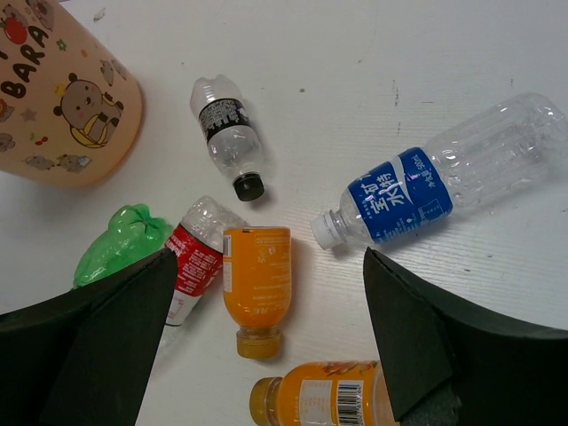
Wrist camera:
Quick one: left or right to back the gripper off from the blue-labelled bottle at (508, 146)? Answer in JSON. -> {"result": "left"}
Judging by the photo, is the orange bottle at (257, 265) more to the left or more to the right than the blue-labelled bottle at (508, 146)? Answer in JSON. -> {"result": "left"}
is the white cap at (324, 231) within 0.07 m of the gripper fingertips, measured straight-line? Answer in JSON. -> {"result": false}
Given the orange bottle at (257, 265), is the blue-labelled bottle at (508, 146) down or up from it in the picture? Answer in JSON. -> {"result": "up"}
